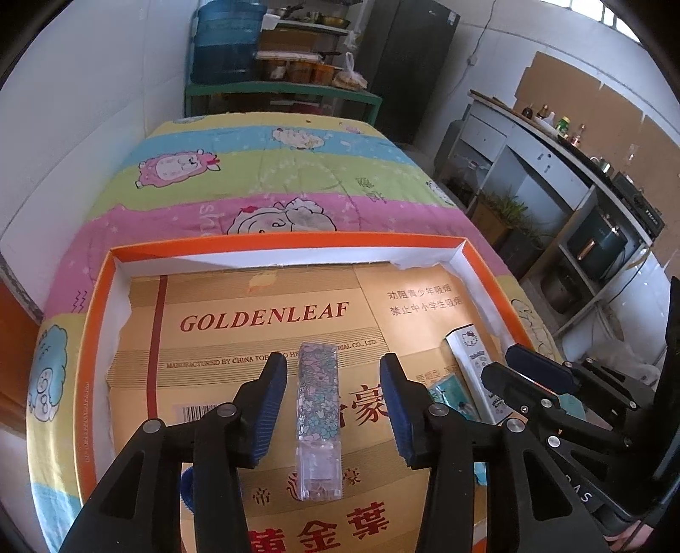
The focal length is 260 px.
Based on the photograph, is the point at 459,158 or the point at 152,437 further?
the point at 459,158

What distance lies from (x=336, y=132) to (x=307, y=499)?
53.5cm

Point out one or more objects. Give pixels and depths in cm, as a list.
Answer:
- orange box (289,240): 17.8 cm
- cardboard liner (263,316): 16.5 cm
- floral case (319,408): 11.6 cm

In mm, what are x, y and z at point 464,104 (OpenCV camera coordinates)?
(1058, -1522, 1546)

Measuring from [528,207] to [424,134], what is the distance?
4.326ft

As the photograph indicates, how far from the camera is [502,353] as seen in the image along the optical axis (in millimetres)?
188

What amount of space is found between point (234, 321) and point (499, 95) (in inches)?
87.78

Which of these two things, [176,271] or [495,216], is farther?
[495,216]

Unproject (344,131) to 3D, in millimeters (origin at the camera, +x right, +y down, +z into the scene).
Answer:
(20, -325, 462)

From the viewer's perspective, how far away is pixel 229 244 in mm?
165

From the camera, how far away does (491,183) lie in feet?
3.789

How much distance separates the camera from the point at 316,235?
18.1 cm

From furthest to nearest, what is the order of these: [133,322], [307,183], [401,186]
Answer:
[401,186], [307,183], [133,322]

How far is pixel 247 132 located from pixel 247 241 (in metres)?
0.320

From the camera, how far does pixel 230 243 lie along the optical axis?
0.165 metres

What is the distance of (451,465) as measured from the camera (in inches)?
2.05

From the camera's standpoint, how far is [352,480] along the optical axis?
4.48 inches

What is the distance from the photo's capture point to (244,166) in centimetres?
28.6
